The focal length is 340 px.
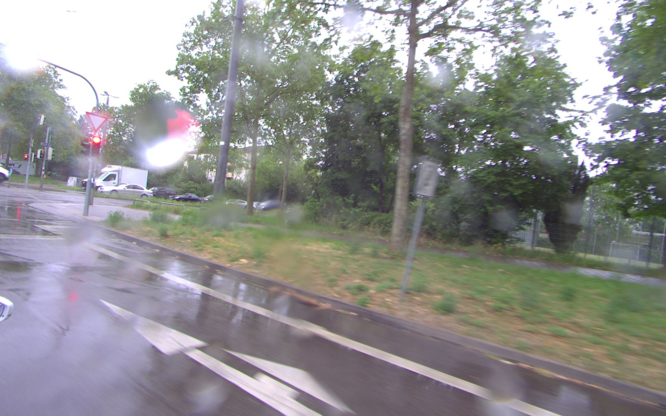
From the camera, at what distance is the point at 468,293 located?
638 cm

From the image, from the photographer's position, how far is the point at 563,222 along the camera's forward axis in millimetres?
15621

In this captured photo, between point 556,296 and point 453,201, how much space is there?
8629mm

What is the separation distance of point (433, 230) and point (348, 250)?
7.36 m

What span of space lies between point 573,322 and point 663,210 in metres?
11.0

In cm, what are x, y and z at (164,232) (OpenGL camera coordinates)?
(-492, -42, -992)

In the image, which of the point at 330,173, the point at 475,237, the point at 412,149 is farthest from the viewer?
the point at 330,173

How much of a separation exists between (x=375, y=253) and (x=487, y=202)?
7.53m

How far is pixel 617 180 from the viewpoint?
12602mm

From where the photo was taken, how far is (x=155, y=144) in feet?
156

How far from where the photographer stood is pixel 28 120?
41829 millimetres

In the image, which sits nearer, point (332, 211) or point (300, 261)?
point (300, 261)

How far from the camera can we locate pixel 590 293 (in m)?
7.21

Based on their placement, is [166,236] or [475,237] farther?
[475,237]

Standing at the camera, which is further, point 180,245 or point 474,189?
point 474,189

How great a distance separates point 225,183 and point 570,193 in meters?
14.5

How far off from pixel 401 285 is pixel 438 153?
1143 centimetres

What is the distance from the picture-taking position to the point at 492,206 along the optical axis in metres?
14.4

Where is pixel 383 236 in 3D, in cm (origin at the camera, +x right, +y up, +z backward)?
(233, -89, -1629)

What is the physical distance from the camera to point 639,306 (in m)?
6.34

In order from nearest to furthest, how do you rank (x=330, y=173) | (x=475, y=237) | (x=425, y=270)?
(x=425, y=270), (x=475, y=237), (x=330, y=173)

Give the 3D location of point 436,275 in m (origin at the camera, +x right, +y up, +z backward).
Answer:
(2.31, -1.26, -7.74)

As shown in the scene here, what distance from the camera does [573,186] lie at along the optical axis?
49.6ft
